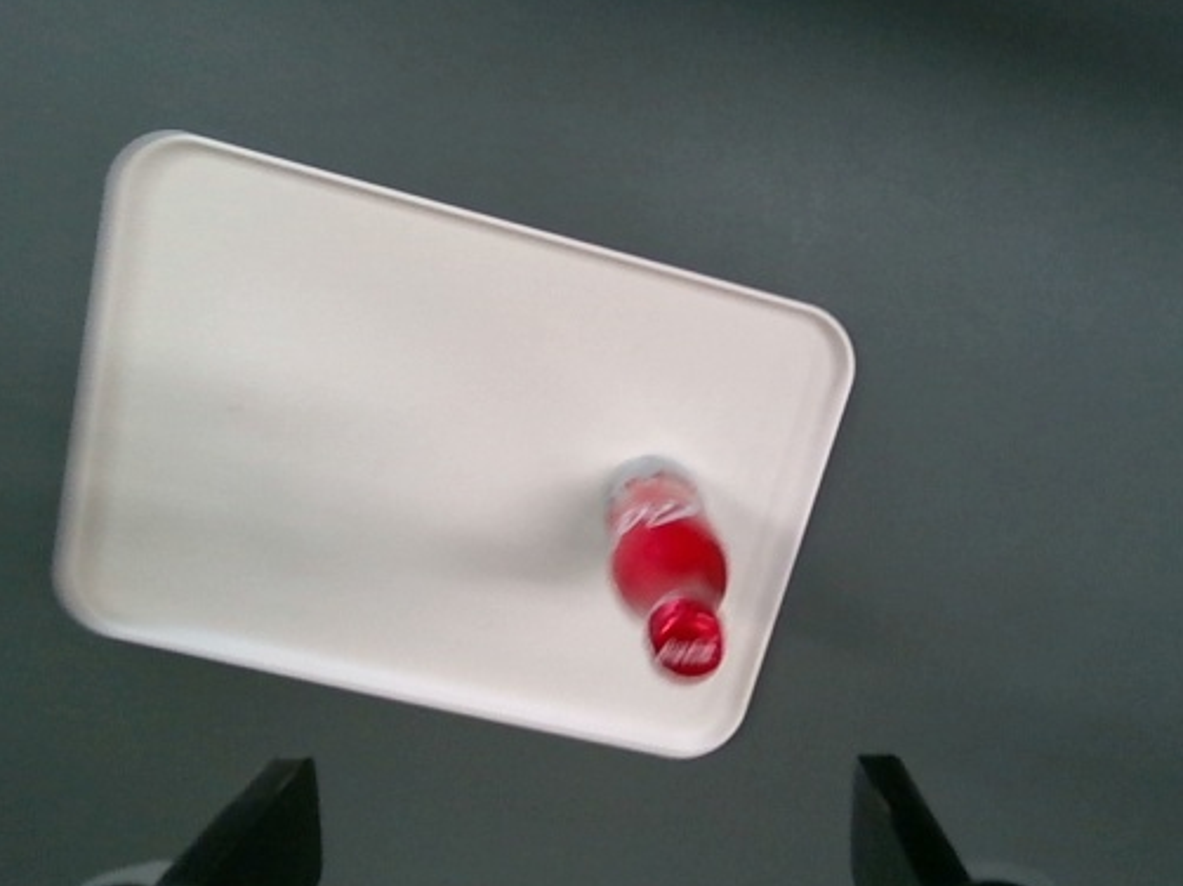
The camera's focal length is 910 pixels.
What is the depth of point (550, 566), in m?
0.496
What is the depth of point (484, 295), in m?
0.459
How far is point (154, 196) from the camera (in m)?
0.434
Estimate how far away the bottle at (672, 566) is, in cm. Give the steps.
True size ≈ 4.9 cm
Endpoints: (617, 590), (719, 547)
Apparent size = √((719 - 617)² + (590 - 547)²) = 111 px
Distance = focal length · true size / apparent size = 910 · 4.9 / 111 = 40.2 cm
